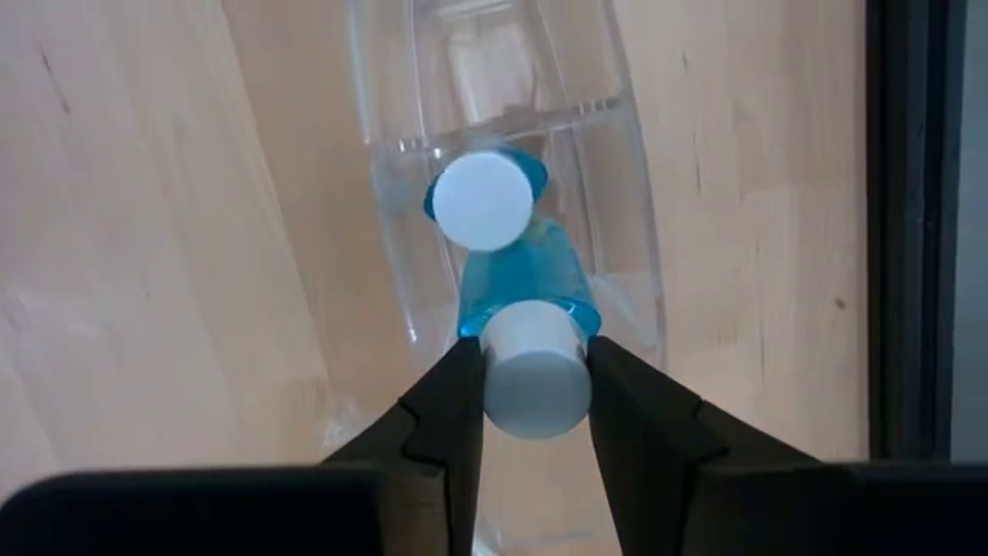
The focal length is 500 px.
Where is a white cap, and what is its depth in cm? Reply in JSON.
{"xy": [479, 196], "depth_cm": 11.1}
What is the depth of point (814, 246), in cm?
20.9
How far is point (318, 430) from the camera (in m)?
0.232
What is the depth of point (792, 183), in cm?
20.3
